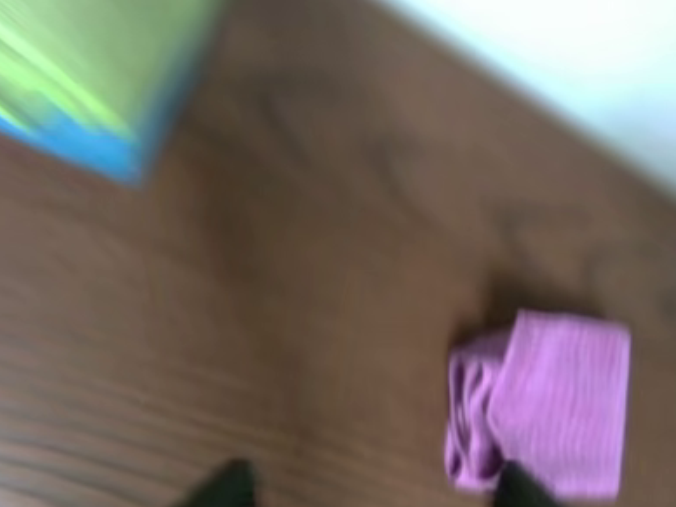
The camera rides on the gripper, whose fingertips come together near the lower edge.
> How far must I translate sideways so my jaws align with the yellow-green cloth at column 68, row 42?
The side-to-side move that centers the gripper on the yellow-green cloth is 112 mm to the left.
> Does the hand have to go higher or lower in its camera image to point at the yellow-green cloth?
As shown by the wrist cam, the gripper reaches the yellow-green cloth in aim by moving up.
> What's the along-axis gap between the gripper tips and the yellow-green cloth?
The approach-axis offset between the TCP and the yellow-green cloth is 158 mm.
